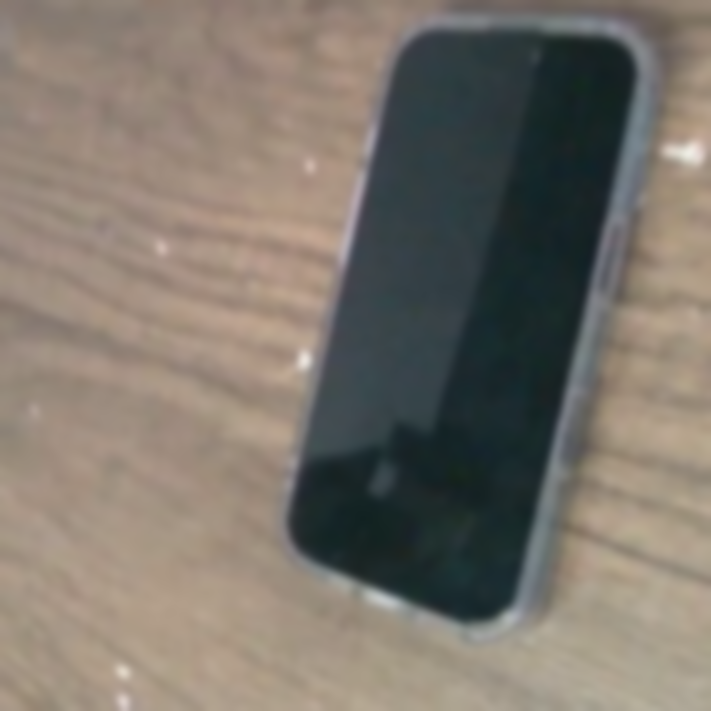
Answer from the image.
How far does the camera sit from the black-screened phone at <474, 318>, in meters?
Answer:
0.308
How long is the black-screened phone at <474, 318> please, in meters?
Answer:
0.153
